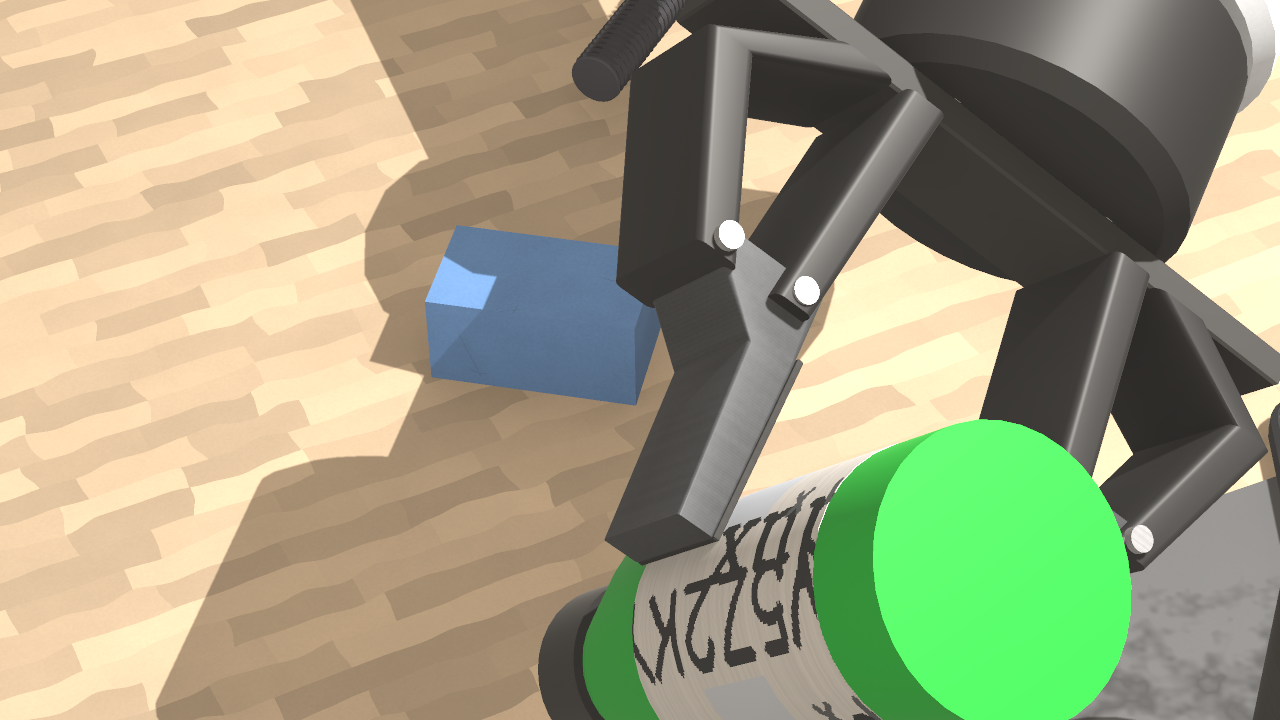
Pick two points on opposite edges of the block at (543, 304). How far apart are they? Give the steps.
Physical size ≈ 4.0 cm
Opposite edges: (532, 390), (553, 238)
Size in pixels = √((553 - 532)² + (390 - 238)²) = 153 px
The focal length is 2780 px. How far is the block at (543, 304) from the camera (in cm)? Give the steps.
Distance = focal length · physical size / size in pixels = 2780 · 4.0 / 153 = 72.7 cm
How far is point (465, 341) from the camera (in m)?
0.72
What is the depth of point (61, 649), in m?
0.66
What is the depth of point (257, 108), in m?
0.82
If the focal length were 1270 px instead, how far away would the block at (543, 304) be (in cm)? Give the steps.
Distance = focal length · physical size / size in pixels = 1270 · 4.0 / 153 = 33.2 cm
